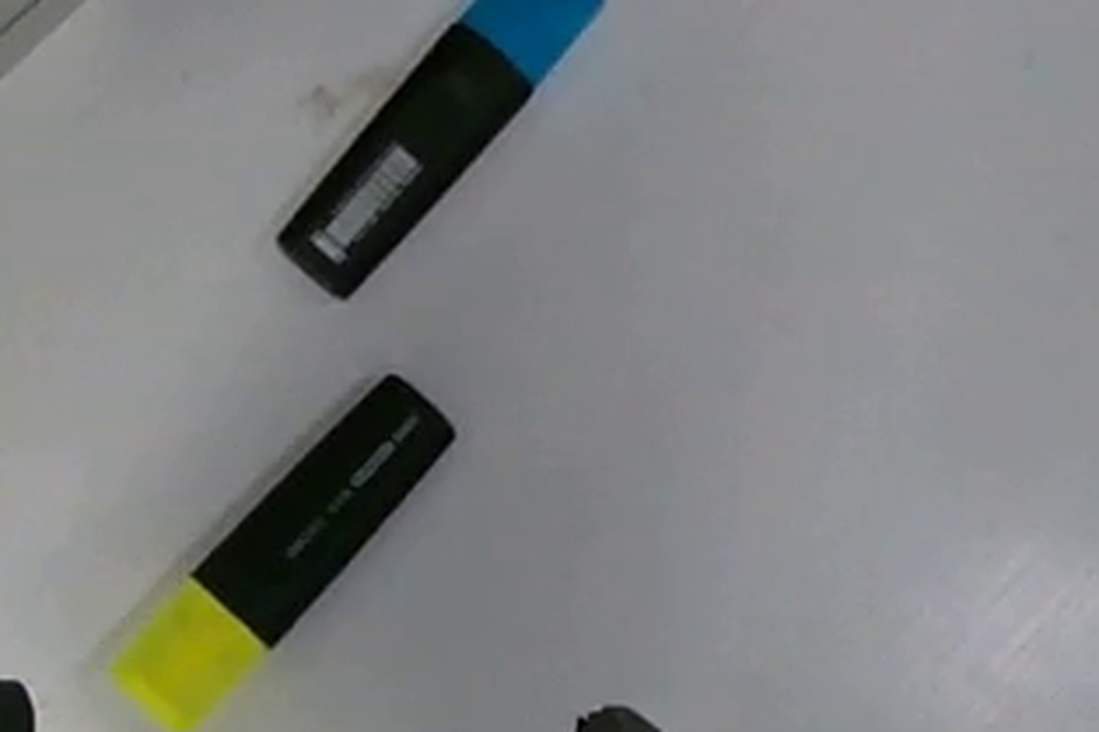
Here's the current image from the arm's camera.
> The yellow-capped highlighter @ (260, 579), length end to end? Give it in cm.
10 centimeters
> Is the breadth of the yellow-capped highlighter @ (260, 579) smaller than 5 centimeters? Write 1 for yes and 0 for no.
1
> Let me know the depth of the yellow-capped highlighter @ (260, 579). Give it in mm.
338 millimeters
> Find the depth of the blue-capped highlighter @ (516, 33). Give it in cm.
35 centimeters
